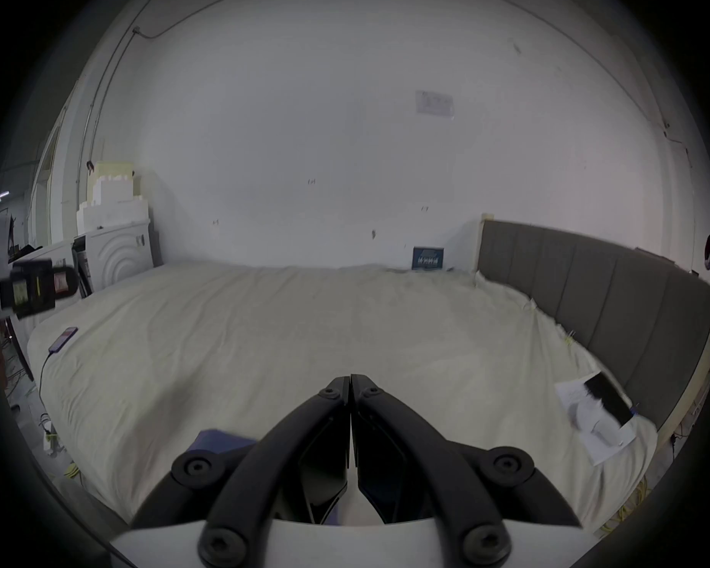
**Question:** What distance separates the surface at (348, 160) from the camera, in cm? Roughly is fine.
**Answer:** 103 cm

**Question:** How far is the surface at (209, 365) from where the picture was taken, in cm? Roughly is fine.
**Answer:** 37 cm

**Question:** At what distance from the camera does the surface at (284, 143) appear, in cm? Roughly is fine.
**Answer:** 101 cm

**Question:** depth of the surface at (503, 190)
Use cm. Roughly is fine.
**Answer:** 102 cm

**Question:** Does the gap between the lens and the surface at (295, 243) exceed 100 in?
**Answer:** no

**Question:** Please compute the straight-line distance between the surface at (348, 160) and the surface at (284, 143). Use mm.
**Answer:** 378 mm

